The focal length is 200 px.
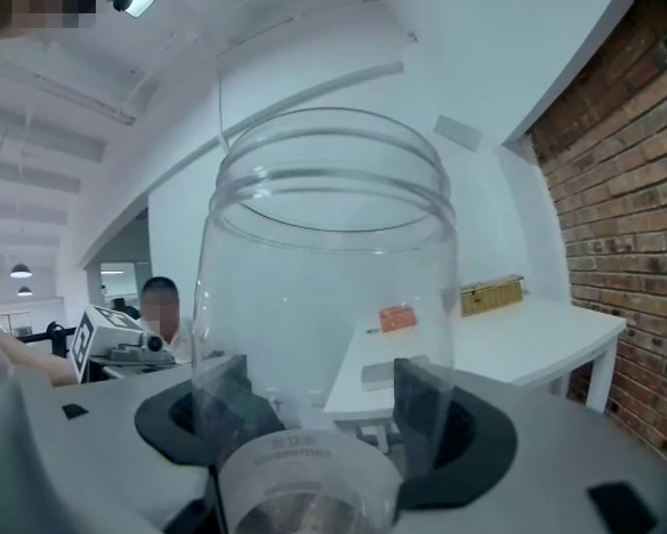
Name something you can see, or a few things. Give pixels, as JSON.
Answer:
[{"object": "clear cup", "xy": [325, 260]}]

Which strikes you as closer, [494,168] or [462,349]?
[462,349]

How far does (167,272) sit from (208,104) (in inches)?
54.85

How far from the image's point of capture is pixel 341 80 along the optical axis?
923 mm

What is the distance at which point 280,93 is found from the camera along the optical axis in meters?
0.981

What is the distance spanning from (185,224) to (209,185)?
1.132 ft

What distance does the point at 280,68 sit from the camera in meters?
0.982

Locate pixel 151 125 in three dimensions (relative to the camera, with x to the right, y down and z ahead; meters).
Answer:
(-1.882, -1.452, 1.324)

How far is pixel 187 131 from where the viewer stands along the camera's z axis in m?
1.183

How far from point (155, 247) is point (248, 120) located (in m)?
1.282

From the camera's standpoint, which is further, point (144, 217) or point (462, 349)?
point (144, 217)

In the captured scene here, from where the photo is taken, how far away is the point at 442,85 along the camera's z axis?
766 millimetres

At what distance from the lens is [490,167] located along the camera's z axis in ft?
2.416

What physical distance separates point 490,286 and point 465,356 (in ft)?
1.273

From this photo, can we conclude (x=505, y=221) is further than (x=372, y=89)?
No

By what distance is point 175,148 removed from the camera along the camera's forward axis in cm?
121.2

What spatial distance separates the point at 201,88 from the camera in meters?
1.160

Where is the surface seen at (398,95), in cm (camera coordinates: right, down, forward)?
(38.3, -95.4, 88.7)
